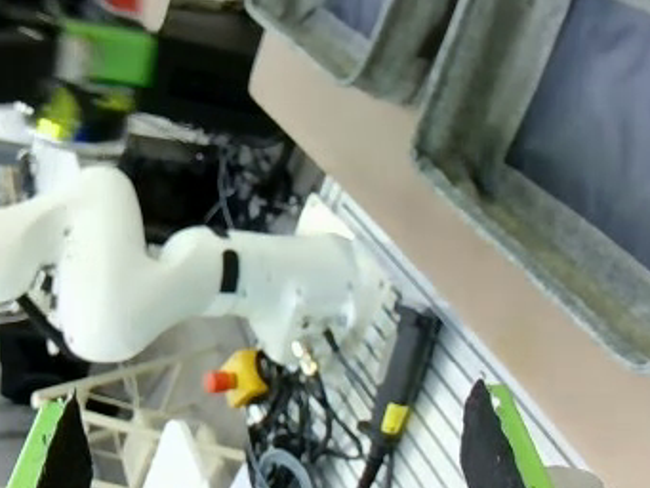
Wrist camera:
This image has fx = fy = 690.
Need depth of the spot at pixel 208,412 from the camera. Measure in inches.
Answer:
around 110.0 in
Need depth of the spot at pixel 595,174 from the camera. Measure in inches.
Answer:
around 19.1 in
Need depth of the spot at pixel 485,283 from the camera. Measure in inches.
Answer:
around 22.7 in
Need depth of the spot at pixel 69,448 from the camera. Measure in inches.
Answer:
around 5.0 in
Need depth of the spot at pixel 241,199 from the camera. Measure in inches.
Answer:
around 113.4 in
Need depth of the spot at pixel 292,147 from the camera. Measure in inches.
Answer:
around 100.3 in
